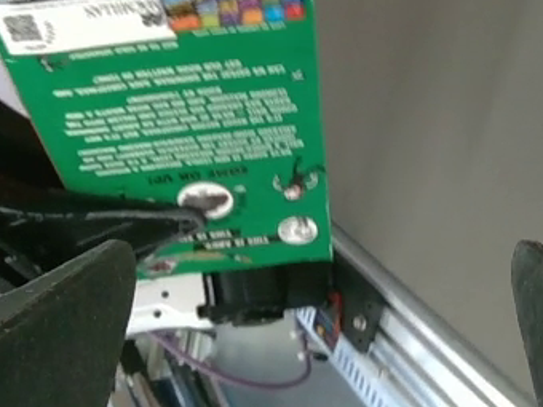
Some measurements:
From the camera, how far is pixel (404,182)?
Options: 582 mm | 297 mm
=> 582 mm
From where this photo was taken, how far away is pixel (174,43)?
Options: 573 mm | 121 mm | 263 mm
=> 263 mm
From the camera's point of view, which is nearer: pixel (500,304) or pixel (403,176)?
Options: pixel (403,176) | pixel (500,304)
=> pixel (500,304)
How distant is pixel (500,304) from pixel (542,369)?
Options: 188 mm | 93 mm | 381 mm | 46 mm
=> 381 mm
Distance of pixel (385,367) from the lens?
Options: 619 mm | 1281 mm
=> 619 mm
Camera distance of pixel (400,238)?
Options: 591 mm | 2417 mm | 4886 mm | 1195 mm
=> 591 mm
